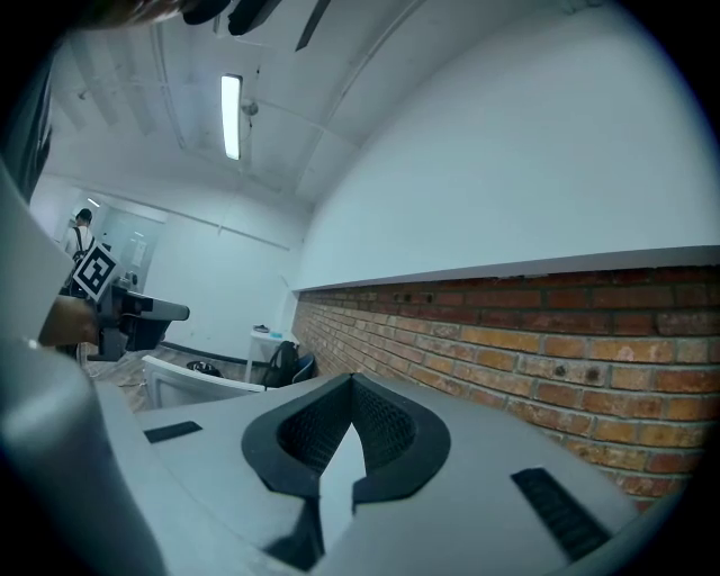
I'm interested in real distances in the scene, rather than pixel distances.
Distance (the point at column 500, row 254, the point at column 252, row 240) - 3.059 m
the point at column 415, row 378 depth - 0.582 m
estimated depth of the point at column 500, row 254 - 0.338 m
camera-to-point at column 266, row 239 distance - 2.586 m
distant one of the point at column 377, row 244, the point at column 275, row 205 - the point at column 275, row 205
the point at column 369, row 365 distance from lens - 0.824 m
